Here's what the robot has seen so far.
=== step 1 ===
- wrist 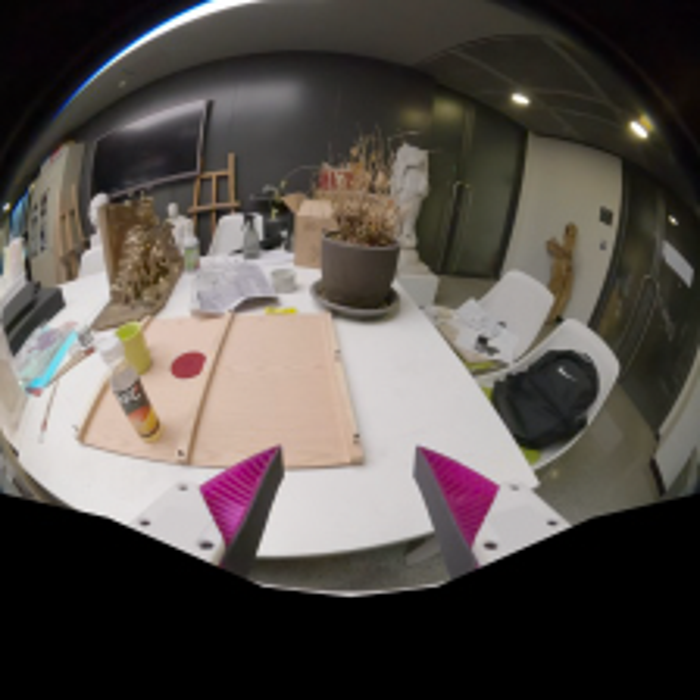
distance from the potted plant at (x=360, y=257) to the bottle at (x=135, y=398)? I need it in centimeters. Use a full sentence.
A string stretched from the potted plant at (x=360, y=257) to the bottle at (x=135, y=398) would measure 58.7 centimeters.
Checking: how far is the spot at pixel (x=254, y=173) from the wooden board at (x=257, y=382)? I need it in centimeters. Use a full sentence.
The Euclidean distance from the spot at pixel (x=254, y=173) to the wooden board at (x=257, y=382) measures 246.3 centimeters.
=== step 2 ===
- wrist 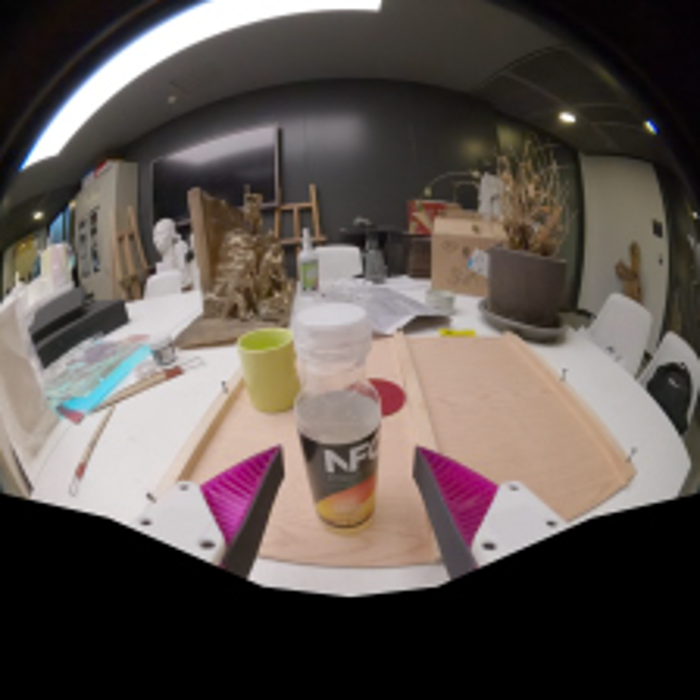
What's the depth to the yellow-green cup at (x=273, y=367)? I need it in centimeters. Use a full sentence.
The distance from the camera to the yellow-green cup at (x=273, y=367) is 33.4 centimeters.
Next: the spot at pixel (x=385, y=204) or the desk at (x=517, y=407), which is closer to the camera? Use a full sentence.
The spot at pixel (x=385, y=204) and the desk at (x=517, y=407) differ in depth, and the closer of them is the desk at (x=517, y=407).
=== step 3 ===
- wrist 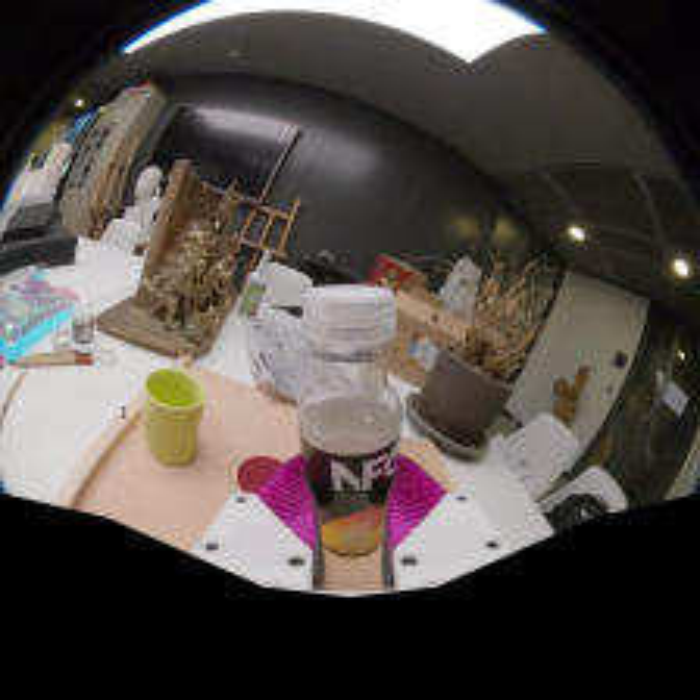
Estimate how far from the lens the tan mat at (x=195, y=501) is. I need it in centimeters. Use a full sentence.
In this image, the depth of the tan mat at (x=195, y=501) is roughly 23.4 centimeters.
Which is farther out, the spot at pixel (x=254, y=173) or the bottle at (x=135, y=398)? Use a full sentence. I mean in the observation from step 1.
Ranking the spot at pixel (x=254, y=173) and the bottle at (x=135, y=398) by depth, the farther comes out as the spot at pixel (x=254, y=173).
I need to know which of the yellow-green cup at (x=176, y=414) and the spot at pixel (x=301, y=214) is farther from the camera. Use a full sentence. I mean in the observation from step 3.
In terms of distance to the camera, between the yellow-green cup at (x=176, y=414) and the spot at pixel (x=301, y=214) the larger belongs to the spot at pixel (x=301, y=214).
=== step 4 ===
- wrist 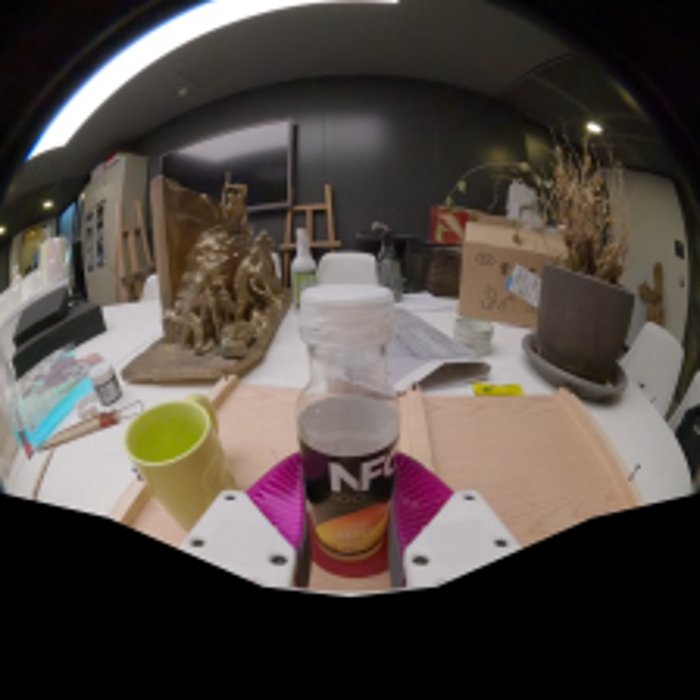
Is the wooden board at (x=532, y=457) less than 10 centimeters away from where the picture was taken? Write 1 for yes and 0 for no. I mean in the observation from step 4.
0
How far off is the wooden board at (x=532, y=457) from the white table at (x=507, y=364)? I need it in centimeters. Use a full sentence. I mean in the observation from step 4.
The white table at (x=507, y=364) and the wooden board at (x=532, y=457) are 25.8 centimeters apart.
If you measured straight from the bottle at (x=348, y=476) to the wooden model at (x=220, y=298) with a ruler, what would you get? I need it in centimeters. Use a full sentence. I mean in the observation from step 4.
The bottle at (x=348, y=476) and the wooden model at (x=220, y=298) are 43.8 centimeters apart.
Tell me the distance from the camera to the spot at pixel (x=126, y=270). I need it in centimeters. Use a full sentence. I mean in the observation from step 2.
From where the picture was taken, the spot at pixel (x=126, y=270) is about 207.0 centimeters away.
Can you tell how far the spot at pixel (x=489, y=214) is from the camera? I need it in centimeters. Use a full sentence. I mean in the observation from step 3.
Along the camera's viewing axis, the spot at pixel (x=489, y=214) is 251.8 centimeters out.
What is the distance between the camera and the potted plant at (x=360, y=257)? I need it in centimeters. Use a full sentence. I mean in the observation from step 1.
The camera is separated from the potted plant at (x=360, y=257) by 66.8 centimeters.
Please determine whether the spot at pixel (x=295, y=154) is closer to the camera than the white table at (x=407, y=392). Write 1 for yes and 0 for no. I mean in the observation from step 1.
0
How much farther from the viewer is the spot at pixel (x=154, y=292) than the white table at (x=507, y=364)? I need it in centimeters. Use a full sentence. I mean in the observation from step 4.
The depth of the spot at pixel (x=154, y=292) exceeds that of the white table at (x=507, y=364) by 103.2 centimeters.
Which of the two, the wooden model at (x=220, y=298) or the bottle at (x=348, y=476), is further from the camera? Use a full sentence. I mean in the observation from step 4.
Measured from the camera, the farther of the wooden model at (x=220, y=298) and the bottle at (x=348, y=476) is the wooden model.
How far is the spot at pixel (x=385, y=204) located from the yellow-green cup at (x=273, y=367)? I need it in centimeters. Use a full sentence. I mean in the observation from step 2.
A string stretched from the spot at pixel (x=385, y=204) to the yellow-green cup at (x=273, y=367) would measure 245.7 centimeters.
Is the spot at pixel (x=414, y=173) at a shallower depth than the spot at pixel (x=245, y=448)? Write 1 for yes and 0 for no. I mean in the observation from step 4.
0
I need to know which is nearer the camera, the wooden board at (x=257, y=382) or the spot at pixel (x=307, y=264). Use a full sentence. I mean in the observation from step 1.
Of the wooden board at (x=257, y=382) and the spot at pixel (x=307, y=264), nearest the camera position is the wooden board at (x=257, y=382).
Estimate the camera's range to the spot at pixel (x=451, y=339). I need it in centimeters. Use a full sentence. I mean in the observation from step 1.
The spot at pixel (x=451, y=339) has a depth from the camera of 125.9 centimeters.
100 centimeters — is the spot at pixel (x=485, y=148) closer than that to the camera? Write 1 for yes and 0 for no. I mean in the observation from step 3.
0
